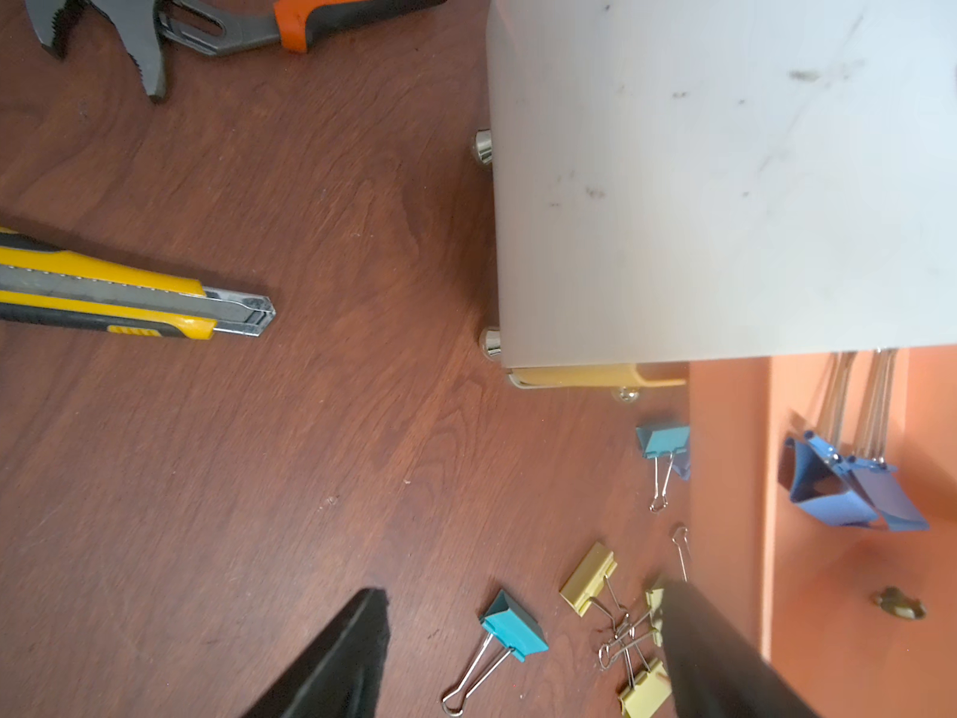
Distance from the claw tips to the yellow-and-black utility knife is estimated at 22.1 cm.
